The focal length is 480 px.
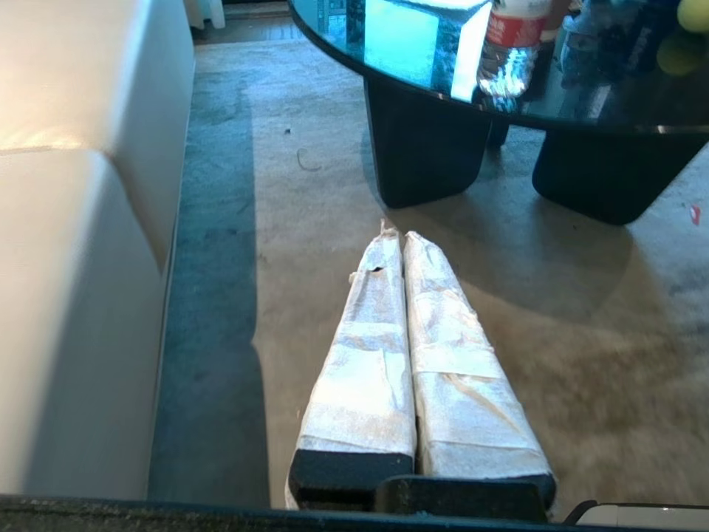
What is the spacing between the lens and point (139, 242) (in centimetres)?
62.3

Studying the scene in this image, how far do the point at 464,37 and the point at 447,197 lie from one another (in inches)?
18.26

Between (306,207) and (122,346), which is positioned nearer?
(122,346)

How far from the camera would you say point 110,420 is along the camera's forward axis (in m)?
0.46

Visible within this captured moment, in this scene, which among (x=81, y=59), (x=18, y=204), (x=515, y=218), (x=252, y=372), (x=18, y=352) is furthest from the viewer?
(x=515, y=218)

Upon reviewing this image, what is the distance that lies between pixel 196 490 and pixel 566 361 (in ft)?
2.12

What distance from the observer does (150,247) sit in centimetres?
67.5

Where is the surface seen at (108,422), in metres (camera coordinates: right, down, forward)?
(-0.236, 0.150, 0.454)

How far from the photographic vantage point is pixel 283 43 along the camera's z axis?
165.8 cm

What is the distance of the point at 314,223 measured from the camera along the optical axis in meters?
1.07

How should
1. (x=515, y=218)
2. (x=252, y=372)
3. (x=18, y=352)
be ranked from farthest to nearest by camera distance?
(x=515, y=218), (x=252, y=372), (x=18, y=352)

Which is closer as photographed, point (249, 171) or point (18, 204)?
point (18, 204)

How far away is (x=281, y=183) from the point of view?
115.9 cm

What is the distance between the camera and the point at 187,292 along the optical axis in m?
0.94

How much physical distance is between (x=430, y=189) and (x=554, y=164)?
0.918ft

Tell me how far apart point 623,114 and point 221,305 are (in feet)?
2.36

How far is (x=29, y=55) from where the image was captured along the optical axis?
664 millimetres

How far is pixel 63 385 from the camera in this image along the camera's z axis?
37.8 cm

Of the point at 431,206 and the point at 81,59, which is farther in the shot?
the point at 431,206

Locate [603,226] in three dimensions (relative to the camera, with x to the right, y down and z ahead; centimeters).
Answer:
(55.9, -8.9, 107.3)

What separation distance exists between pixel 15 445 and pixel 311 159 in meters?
0.99

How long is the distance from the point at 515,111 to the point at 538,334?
0.46m

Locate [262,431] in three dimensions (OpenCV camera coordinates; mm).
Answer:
(-146, 262, 754)
